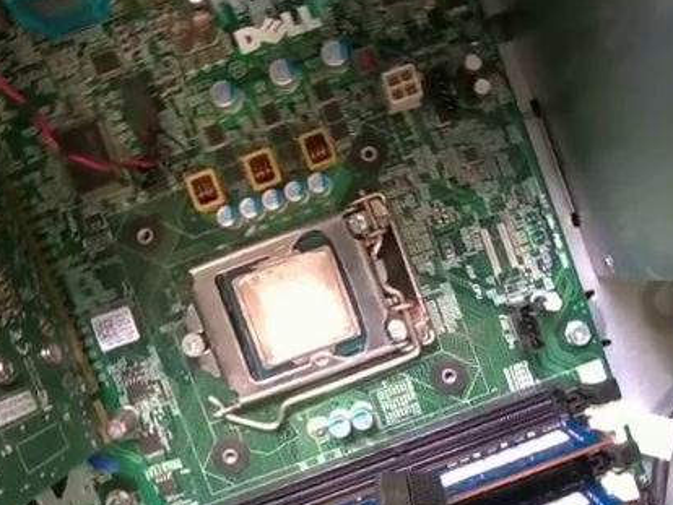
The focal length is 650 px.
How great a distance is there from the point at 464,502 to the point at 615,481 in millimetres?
49

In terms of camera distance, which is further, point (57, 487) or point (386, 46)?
point (386, 46)

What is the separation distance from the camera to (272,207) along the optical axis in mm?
197

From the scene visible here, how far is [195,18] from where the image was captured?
205 millimetres

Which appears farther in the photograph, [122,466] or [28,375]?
[122,466]

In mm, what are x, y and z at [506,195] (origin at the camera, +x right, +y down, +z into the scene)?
(54, -18, 204)

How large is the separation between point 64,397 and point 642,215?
166mm

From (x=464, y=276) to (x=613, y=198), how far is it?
0.163 ft

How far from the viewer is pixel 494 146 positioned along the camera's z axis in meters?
0.20

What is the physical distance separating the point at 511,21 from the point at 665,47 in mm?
83

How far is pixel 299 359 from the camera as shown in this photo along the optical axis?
0.654 ft

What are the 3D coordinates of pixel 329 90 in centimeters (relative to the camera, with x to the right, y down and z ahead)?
(-0.2, -5.0, 20.5)

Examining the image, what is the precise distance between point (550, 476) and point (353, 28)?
15.0 centimetres

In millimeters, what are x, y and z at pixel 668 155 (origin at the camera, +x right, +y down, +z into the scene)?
(76, -22, 146)

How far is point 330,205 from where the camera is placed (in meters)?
0.20

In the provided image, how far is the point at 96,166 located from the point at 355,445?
119mm

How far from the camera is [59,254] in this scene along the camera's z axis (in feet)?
0.67

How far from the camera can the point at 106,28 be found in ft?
0.68

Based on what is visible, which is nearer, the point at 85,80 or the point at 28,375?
the point at 28,375

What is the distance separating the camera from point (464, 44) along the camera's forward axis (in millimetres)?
205

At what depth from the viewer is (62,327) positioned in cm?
19.5
